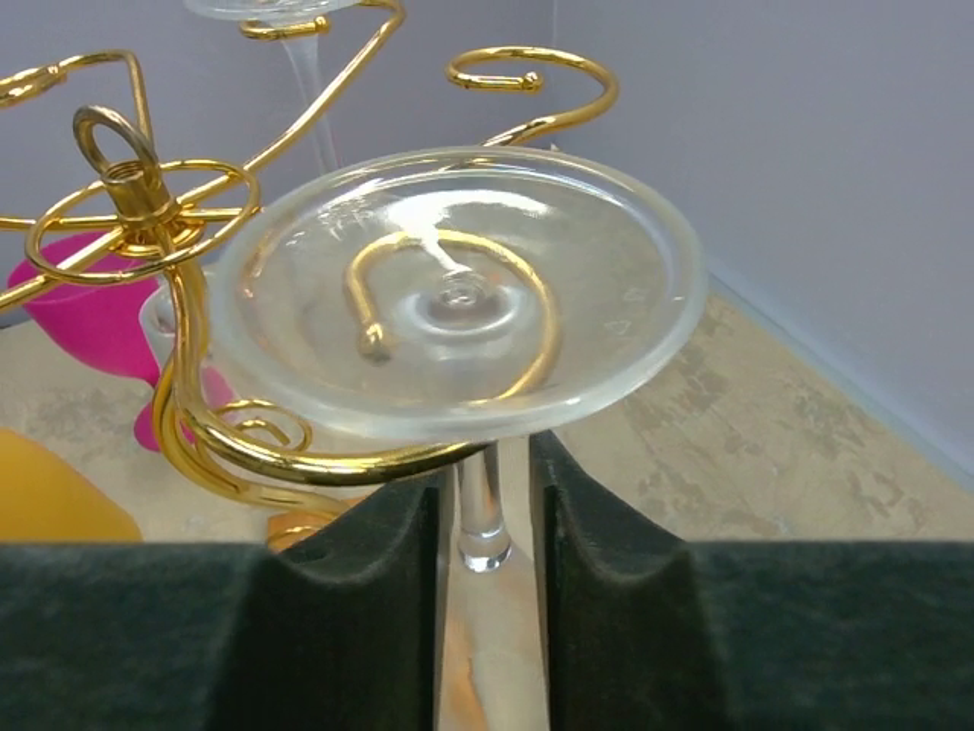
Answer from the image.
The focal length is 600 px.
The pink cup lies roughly 37.0 cm from the fingertips.
